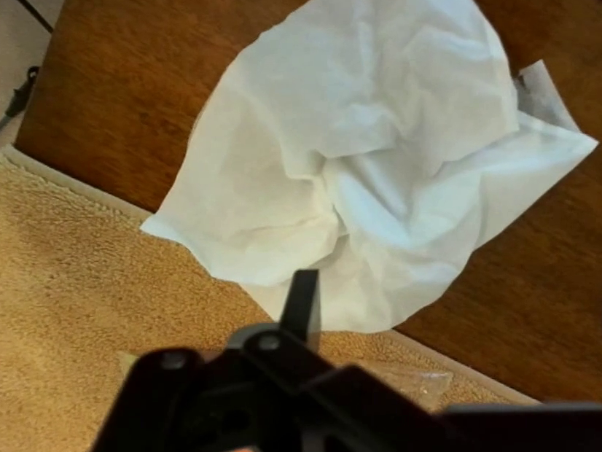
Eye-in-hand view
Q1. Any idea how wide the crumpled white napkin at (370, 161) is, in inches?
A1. Something like 5.9 inches.

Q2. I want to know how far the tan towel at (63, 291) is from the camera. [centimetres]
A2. Maybe 27.4 centimetres.

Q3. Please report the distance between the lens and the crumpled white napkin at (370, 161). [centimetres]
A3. About 20.8 centimetres.

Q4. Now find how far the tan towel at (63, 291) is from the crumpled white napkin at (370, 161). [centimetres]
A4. 18.0 centimetres or so.

